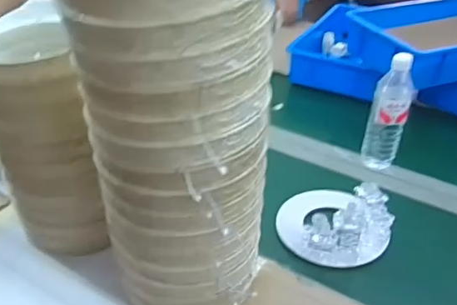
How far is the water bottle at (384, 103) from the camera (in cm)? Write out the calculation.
Edges: (407, 52), (373, 169)
Physical span: about 23.6 cm
Span in the image = sqrt((407 - 373)^2 + (169 - 52)^2) = 122 px
Focal length: about 480 px
Distance = focal length * physical span / span in the image = 480 * 23.6 / 122 = 92.9 cm
